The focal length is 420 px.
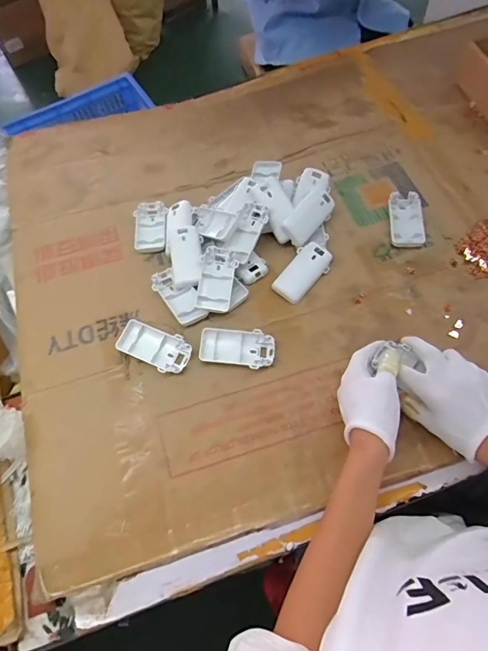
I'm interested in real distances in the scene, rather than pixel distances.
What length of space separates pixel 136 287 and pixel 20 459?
265mm

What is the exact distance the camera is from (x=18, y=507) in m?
0.49

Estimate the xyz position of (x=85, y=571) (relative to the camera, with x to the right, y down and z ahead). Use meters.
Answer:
(-0.170, 0.265, 0.444)

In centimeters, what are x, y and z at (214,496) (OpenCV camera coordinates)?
(-3.3, 19.6, 47.8)

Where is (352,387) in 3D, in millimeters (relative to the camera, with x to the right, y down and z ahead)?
(122, 70, 474)

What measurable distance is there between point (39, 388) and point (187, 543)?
0.27 m

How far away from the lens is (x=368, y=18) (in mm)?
959

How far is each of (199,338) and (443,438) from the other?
311 mm

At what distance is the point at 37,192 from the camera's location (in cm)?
69.9

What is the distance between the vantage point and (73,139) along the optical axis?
740mm

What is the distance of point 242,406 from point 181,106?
22.81 inches

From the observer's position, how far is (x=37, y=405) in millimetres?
525

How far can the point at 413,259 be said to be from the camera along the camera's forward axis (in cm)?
58.5

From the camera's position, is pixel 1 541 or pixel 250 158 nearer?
pixel 1 541

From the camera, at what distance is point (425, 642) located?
23.1 cm

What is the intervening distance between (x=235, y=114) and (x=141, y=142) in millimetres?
174

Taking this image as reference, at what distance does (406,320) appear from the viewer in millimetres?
551

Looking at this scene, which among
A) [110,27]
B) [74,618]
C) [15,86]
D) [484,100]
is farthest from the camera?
[15,86]

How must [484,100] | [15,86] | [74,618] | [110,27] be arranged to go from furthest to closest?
[15,86]
[110,27]
[484,100]
[74,618]

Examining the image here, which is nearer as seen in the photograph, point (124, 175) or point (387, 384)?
point (387, 384)

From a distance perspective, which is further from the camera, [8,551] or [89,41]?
[89,41]

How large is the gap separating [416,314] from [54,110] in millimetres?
1255

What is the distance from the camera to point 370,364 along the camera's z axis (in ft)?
1.68
